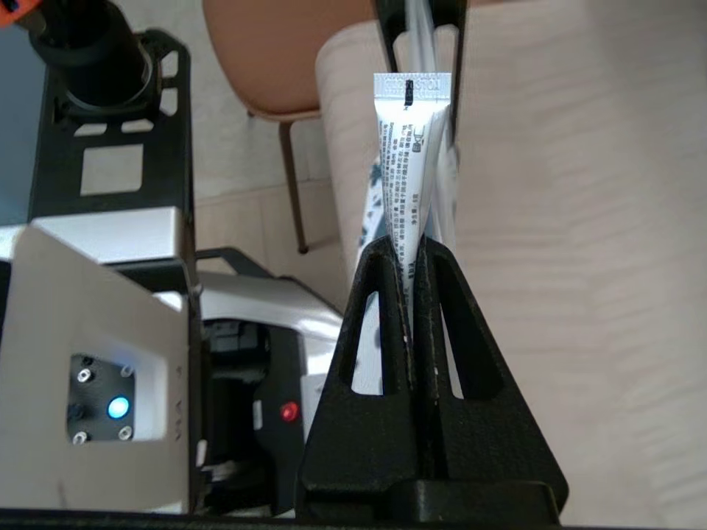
**Question:** How far back from the lens is point x=231, y=140? A rough figure will do. Answer in a sentence.
**Answer:** Point x=231, y=140 has a depth from the camera of 1242 mm.

**Question:** In this photo, does point x=132, y=247 lie less than 240 mm from the point the shot was taken from?
**Answer:** Nope.

**Question:** Give me the depth of point x=39, y=462. A rough figure will do. Answer in a sentence.
**Answer:** In camera coordinates, point x=39, y=462 has a depth of 210 mm.

**Question:** how far point x=39, y=462 from point x=3, y=396
A rough figure will do. Answer in a sentence.
**Answer:** The vector from point x=39, y=462 to point x=3, y=396 has a length of 39 mm.

**Question:** Next, the distance between point x=303, y=196 and point x=132, y=247. A rough figure will do. Answer in a sentence.
**Answer:** Measured point to point, point x=303, y=196 and point x=132, y=247 are 738 mm apart.

